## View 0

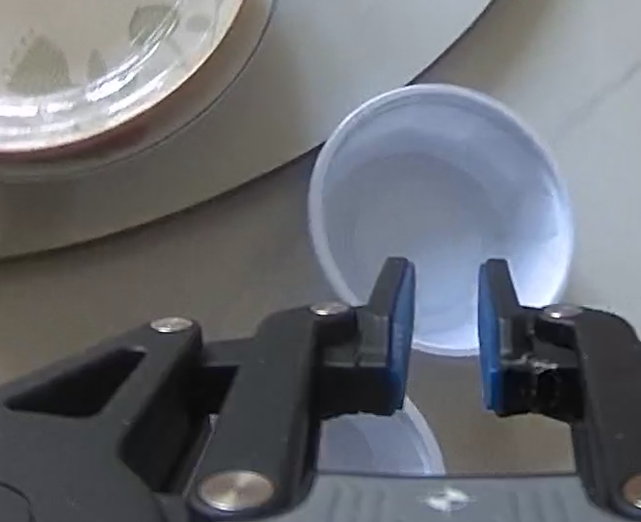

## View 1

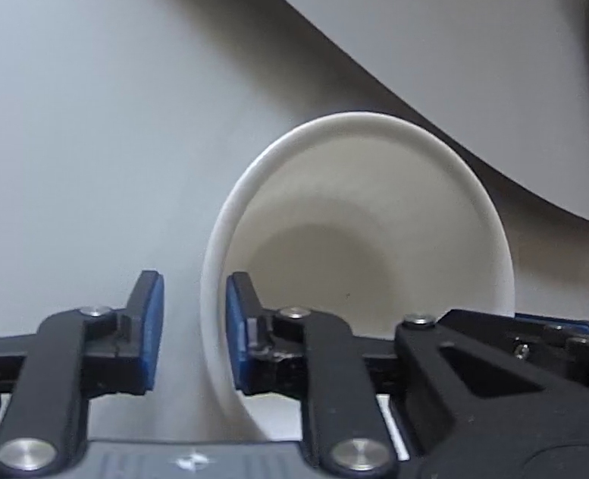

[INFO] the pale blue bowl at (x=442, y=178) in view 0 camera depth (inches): 13.7
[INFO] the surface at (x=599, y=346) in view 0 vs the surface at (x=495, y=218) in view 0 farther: surface at (x=495, y=218) in view 0
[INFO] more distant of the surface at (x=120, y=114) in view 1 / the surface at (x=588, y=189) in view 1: surface at (x=588, y=189) in view 1
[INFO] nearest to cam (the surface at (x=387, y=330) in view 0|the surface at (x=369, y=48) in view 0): surface at (x=387, y=330) in view 0
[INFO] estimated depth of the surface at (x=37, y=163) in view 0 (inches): 9.8
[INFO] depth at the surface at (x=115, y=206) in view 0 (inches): 11.6
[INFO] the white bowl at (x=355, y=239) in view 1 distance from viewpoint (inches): 8.4
